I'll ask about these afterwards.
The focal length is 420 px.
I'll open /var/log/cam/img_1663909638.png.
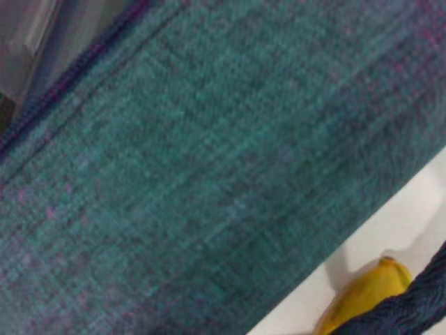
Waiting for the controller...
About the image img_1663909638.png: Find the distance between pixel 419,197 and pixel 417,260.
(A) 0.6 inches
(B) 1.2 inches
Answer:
B
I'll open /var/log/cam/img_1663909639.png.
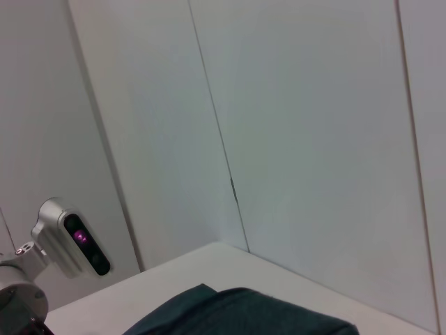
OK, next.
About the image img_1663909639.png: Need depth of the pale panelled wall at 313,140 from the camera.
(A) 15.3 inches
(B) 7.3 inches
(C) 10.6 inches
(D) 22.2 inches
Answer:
D
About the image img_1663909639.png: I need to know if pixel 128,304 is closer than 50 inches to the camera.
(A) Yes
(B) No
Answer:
A
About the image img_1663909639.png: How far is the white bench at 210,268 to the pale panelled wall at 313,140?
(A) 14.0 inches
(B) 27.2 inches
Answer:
A
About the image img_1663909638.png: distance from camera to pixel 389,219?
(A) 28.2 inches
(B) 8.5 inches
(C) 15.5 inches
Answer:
B
